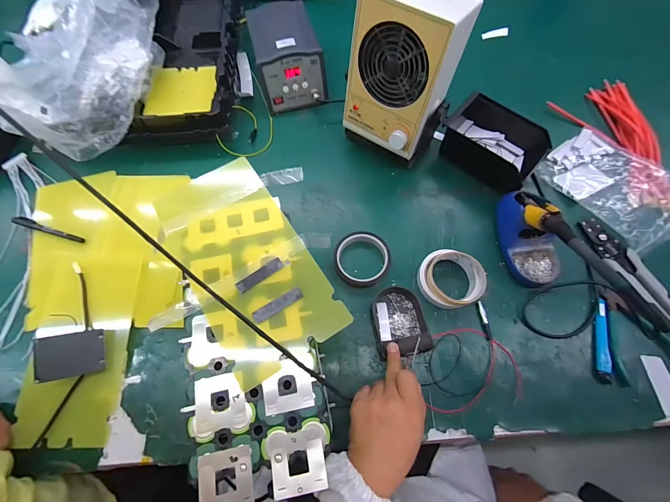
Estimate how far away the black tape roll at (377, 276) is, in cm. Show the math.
Opposite edges: (362, 231), (362, 288)
Real size ≈ 9.3 cm
Size in pixels = 288 − 231 = 57 px
Focal length ≈ 310 px
Depth = focal length × real size / size in pixels = 310 × 9.3 / 57 = 50.6 cm
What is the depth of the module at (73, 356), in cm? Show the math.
Opposite edges: (33, 362), (106, 350)
Real size ≈ 10.4 cm
Size in pixels = √((106 − 33)² + (362 − 350)²) = 74 px
Depth = focal length × real size / size in pixels = 310 × 10.4 / 74 = 43.6 cm
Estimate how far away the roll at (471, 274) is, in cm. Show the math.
Opposite edges: (417, 279), (486, 279)
Real size ≈ 11.0 cm
Size in pixels = 486 − 417 = 69 px
Depth = focal length × real size / size in pixels = 310 × 11.0 / 69 = 49.4 cm
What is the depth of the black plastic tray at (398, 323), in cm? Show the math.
Opposite edges: (393, 286), (408, 355)
Real size ≈ 10.5 cm
Size in pixels = √((408 − 393)² + (355 − 286)²) = 71 px
Depth = focal length × real size / size in pixels = 310 × 10.5 / 71 = 45.8 cm
